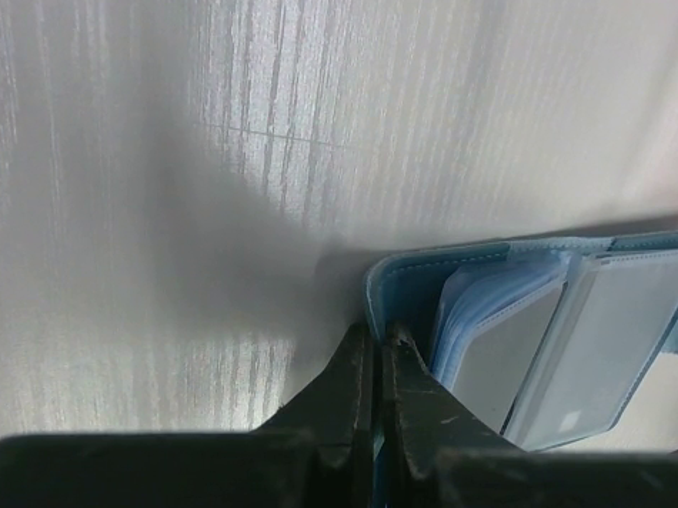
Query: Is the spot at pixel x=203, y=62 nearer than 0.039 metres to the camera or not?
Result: No
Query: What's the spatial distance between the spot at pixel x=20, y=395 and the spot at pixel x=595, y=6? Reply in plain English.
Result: The real-world distance between the spot at pixel x=20, y=395 and the spot at pixel x=595, y=6 is approximately 0.152 metres.
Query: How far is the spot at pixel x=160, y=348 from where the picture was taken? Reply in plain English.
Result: From the viewpoint of this photo, the spot at pixel x=160, y=348 is 0.122 metres away.
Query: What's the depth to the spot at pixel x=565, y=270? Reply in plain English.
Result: In this image, the depth of the spot at pixel x=565, y=270 is roughly 0.159 metres.
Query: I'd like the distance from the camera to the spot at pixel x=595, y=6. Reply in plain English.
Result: From the viewpoint of this photo, the spot at pixel x=595, y=6 is 0.129 metres away.
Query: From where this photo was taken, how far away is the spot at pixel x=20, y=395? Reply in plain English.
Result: The spot at pixel x=20, y=395 lies at roughly 0.112 metres from the camera.
